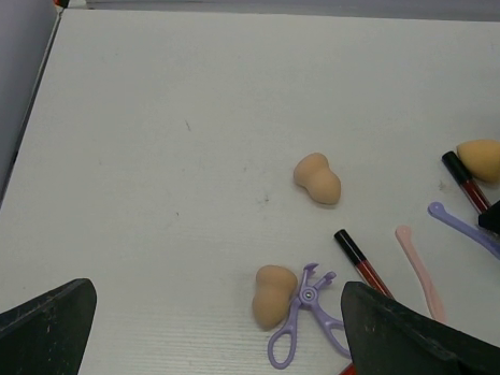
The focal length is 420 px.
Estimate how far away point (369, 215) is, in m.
0.43
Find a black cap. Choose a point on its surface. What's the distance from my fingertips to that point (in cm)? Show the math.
Where the fingertips would meet: at (216, 290), depth ≈ 14.9 cm
Black cap: at (458, 170), depth ≈ 44.3 cm
Forward = object depth - fingertip depth = 44.3 - 14.9 = 29.4 cm
Right of the fingertips ≈ 24.6 cm
Down from the fingertips ≈ -9.3 cm
Distance = √(forward² + right² + down²) = √(29.4² + 24.6² + (-9.3)²) = 39.4 cm
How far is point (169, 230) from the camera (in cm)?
43.6
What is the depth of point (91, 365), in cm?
38.3
